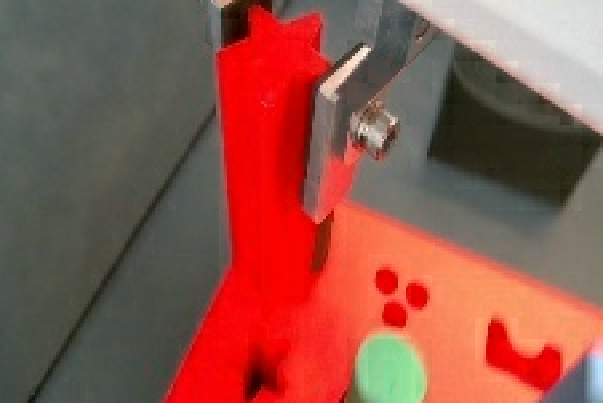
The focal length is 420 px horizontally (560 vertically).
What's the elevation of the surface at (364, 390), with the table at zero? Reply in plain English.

Measured up from the table, the surface at (364, 390) is at 4.0in.

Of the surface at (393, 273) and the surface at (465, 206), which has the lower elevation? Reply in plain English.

Of the surface at (393, 273) and the surface at (465, 206), the surface at (465, 206) is lower.

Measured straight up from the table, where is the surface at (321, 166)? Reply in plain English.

Measured up from the table, the surface at (321, 166) is at 7.9in.

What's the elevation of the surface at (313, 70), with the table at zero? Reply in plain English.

Measured up from the table, the surface at (313, 70) is at 8.4in.

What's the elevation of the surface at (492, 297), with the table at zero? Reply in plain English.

Measured up from the table, the surface at (492, 297) is at 2.0in.

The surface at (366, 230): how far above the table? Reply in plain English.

Measured up from the table, the surface at (366, 230) is at 2.0in.

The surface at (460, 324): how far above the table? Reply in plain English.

Measured up from the table, the surface at (460, 324) is at 2.0in.

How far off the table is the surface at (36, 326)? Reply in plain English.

Relative to the table, the height of the surface at (36, 326) is 0.9in.

